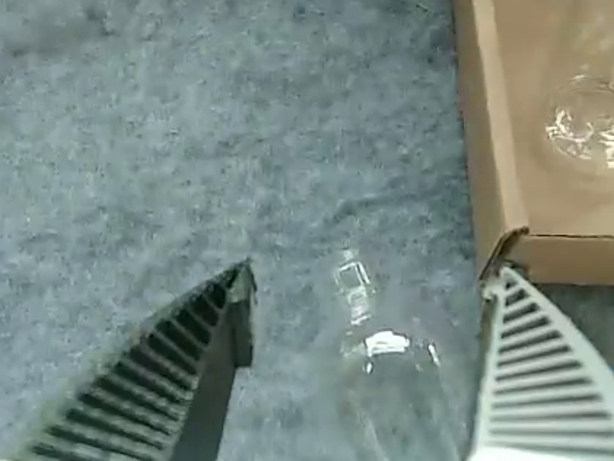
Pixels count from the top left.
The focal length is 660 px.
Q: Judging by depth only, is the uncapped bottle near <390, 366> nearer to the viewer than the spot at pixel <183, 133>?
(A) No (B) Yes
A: (B) Yes
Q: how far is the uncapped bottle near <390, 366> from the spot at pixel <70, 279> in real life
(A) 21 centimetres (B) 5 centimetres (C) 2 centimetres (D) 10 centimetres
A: (D) 10 centimetres
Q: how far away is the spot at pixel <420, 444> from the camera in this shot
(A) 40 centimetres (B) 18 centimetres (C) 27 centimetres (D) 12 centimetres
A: (B) 18 centimetres
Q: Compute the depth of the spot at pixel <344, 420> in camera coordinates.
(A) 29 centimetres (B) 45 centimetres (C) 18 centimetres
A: (C) 18 centimetres
